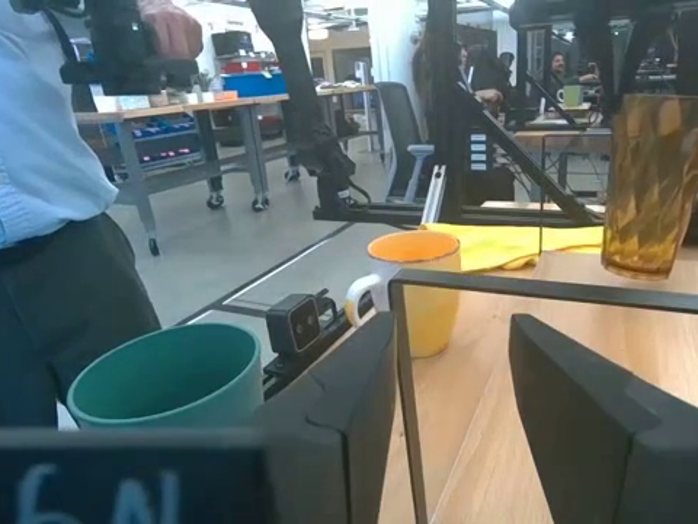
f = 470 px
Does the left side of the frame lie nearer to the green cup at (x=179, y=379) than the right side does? Yes
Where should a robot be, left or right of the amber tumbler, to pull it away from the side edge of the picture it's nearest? Left
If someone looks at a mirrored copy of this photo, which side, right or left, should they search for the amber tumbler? Left
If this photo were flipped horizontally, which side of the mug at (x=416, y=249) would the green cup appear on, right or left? Right
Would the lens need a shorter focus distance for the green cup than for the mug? Yes
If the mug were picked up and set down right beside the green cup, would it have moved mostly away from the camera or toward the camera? Toward the camera
